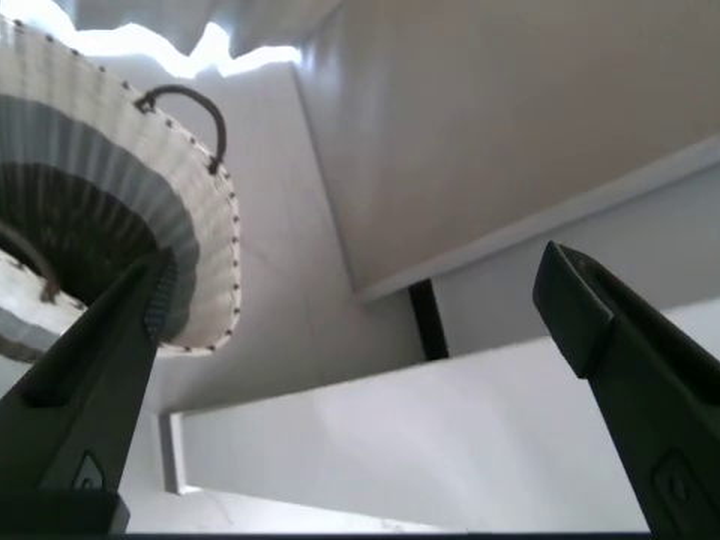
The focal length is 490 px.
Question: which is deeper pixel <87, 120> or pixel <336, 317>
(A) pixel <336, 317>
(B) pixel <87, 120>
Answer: A

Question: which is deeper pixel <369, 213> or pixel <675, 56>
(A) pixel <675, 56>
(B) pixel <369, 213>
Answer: B

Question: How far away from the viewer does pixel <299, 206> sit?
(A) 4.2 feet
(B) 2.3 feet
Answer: A

